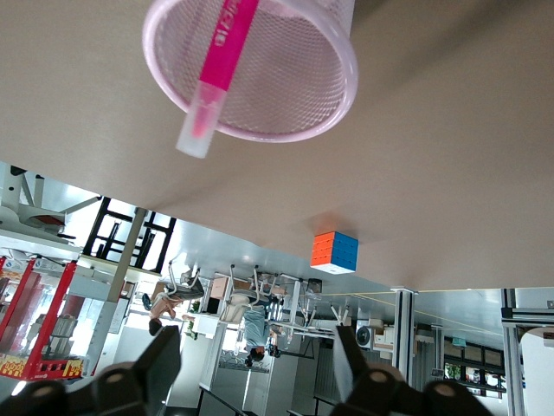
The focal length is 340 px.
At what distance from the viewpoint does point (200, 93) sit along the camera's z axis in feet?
0.48

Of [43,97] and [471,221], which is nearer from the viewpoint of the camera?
[43,97]

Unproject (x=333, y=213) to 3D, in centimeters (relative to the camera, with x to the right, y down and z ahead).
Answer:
(8.3, 0.3, 51.8)

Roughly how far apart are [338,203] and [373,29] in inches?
11.32

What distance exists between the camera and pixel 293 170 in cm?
40.6

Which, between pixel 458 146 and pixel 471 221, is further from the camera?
pixel 471 221

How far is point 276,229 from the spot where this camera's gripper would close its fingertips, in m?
0.48

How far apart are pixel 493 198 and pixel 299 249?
1.423 feet

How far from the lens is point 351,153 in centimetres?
35.3

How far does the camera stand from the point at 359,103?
10.94 inches

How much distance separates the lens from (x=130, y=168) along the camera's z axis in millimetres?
478

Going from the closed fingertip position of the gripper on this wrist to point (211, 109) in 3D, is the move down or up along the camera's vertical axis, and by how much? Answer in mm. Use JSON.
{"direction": "up", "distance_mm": 107}

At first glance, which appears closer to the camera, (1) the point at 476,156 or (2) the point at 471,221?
(1) the point at 476,156

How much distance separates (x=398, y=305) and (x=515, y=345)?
1.917 feet

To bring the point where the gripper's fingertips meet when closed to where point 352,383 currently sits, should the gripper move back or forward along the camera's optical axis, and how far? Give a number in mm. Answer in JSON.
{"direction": "back", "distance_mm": 54}

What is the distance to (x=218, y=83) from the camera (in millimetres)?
146

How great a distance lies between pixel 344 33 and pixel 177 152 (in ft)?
1.08

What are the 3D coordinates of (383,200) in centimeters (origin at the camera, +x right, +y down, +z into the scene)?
(13.7, -1.5, 44.6)

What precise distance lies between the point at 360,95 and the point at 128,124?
0.25 meters

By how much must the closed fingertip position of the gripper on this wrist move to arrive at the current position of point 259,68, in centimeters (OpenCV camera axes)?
(-0.1, -14.4, 2.8)

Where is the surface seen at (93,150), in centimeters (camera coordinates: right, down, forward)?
(-24.8, -8.1, 44.2)

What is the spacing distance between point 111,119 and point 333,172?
0.834ft

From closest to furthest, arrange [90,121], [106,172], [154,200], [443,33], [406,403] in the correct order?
[406,403], [443,33], [90,121], [106,172], [154,200]

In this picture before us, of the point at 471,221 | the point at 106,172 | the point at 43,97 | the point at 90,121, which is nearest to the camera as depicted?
the point at 43,97

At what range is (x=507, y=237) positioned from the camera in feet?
1.64

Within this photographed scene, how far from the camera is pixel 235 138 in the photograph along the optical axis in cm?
36.0

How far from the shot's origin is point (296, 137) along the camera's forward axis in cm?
17.9
